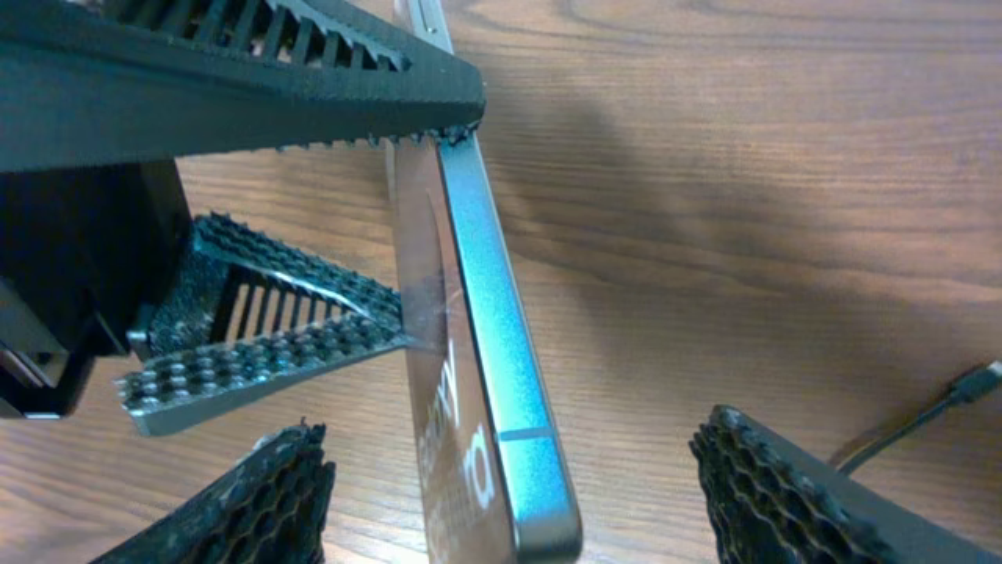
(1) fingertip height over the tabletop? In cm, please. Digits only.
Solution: 20.6
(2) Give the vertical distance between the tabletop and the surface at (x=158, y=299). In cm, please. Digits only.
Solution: 18.8
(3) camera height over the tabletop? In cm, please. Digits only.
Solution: 30.6
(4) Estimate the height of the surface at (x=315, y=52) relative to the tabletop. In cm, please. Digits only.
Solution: 24.3
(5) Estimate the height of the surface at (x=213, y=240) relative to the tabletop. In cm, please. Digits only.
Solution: 17.8
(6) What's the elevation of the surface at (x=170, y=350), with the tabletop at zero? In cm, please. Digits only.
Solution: 18.7
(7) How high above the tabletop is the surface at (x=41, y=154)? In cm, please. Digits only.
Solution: 26.4
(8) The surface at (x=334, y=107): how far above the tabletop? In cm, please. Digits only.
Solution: 25.1
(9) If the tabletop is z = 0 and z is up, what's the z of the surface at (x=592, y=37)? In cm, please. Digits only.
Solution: 0.0
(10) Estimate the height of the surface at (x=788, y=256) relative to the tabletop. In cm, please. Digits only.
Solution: 0.0
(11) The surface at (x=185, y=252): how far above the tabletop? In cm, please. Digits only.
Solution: 18.2
